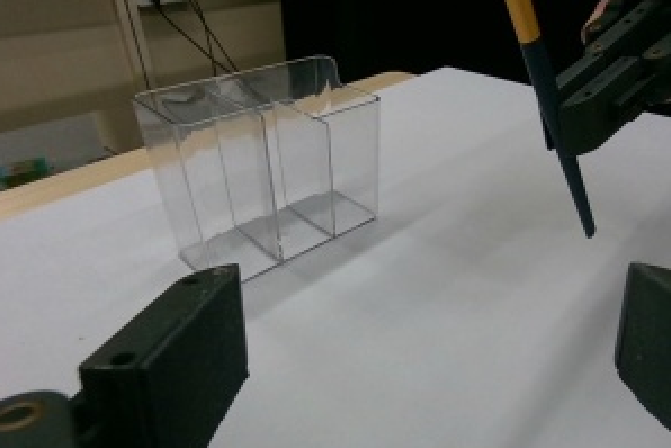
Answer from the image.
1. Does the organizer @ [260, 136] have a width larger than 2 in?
yes
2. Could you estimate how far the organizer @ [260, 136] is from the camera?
approximately 9.9 in
